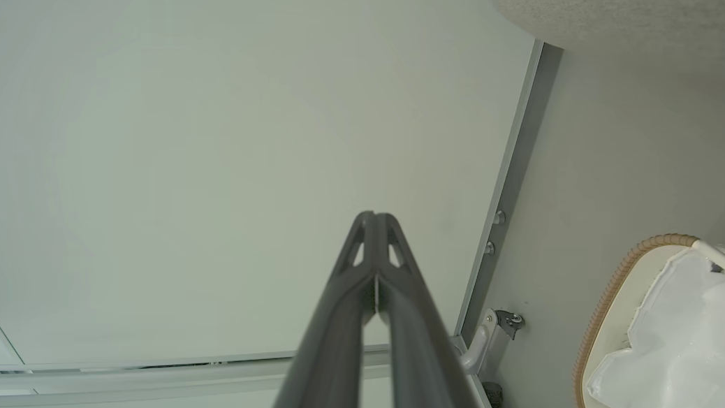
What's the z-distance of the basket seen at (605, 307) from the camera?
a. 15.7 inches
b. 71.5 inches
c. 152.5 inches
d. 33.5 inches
a
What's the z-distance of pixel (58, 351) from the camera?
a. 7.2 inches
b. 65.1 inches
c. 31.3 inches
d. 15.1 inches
c
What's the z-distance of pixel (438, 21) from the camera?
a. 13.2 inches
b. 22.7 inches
b
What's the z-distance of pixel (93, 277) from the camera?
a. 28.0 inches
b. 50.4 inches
a
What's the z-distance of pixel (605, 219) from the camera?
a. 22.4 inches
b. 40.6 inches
a
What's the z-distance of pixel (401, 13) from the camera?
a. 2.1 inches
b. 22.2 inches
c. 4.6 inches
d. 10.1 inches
b
